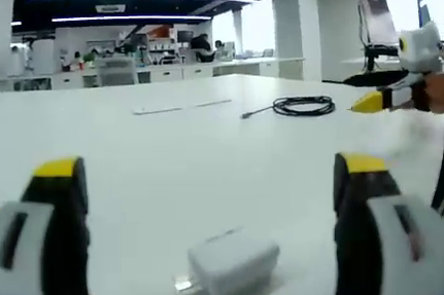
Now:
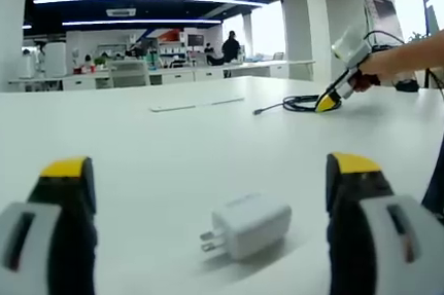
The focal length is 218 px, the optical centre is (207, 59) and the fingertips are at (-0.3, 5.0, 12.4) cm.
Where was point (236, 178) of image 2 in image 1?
[225, 188]
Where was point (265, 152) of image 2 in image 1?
[255, 159]
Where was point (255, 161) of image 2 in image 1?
[245, 170]
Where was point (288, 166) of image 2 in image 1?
[281, 175]
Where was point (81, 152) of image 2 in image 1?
[72, 153]
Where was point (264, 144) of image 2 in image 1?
[254, 150]
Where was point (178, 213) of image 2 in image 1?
[165, 225]
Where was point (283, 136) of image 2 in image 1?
[274, 141]
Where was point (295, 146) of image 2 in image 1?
[287, 153]
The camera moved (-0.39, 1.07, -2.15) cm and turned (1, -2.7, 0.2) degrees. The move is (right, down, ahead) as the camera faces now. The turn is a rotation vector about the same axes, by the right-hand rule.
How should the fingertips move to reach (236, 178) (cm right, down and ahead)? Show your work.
Match in image 1: (225, 188)
Lens distortion: too large to triangulate
Estimated depth ≈ 21.9 cm
Right of the camera ≈ 3.3 cm
Down from the camera ≈ 13.6 cm
Offset = (right, down, depth) - fingertips = (3.3, 13.6, 21.9) - (-0.3, 5.0, 12.4) = (3.6, 8.6, 9.5) cm
Between the fingers? no
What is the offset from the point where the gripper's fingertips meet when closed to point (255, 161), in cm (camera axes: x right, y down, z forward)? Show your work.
Match in image 1: (245, 170)
Lens distortion: too large to triangulate
Estimated depth ≈ 25.5 cm
Right of the camera ≈ 6.3 cm
Down from the camera ≈ 13.4 cm
Offset = (right, down, depth) - fingertips = (6.3, 13.4, 25.5) - (-0.3, 5.0, 12.4) = (6.6, 8.4, 13.1) cm
Between the fingers? no
